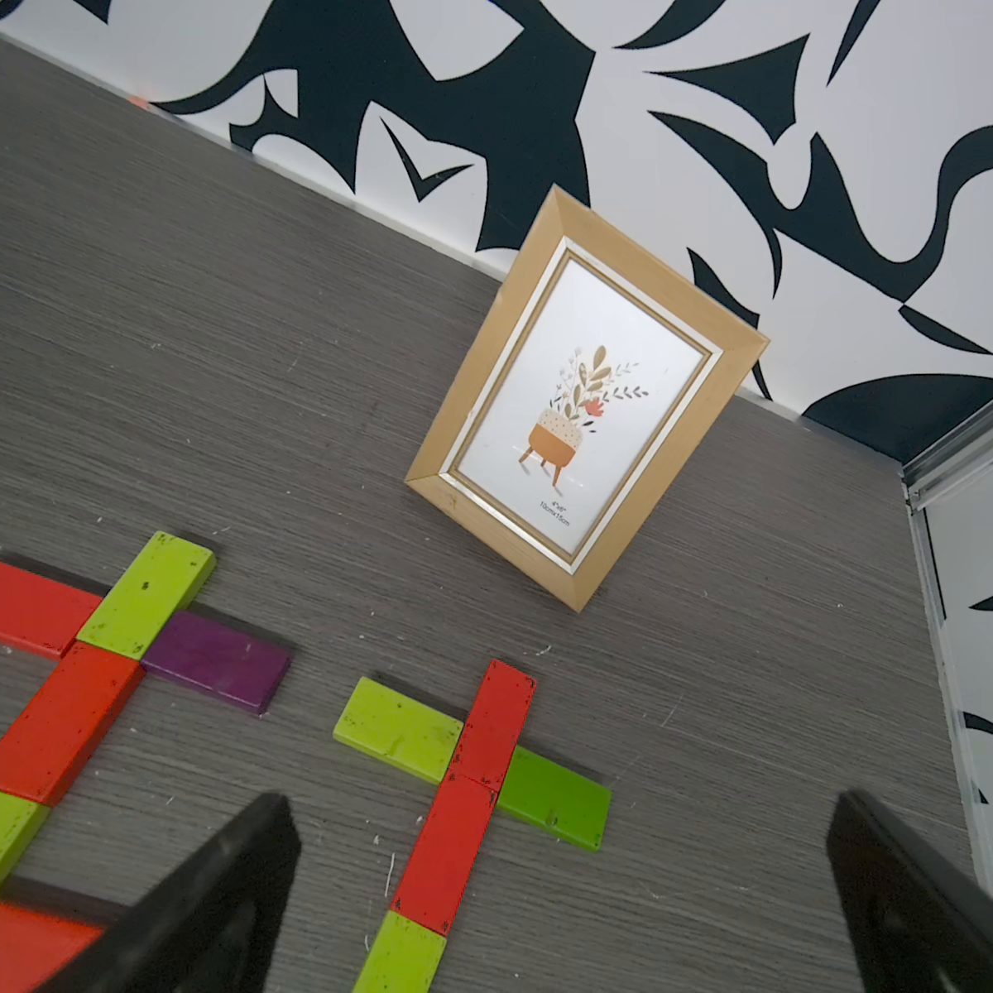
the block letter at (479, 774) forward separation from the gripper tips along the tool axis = 135 mm
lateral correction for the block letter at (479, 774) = Left
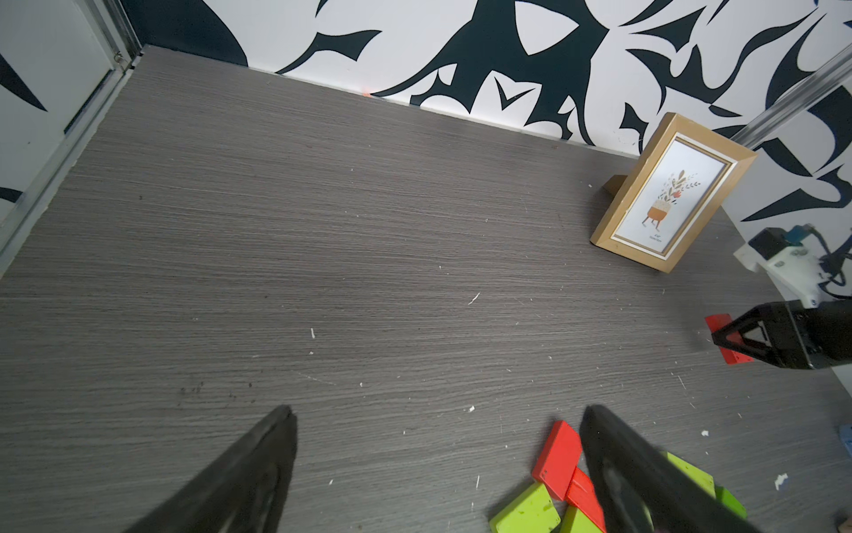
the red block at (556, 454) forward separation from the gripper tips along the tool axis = 117 mm
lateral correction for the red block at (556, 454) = Right
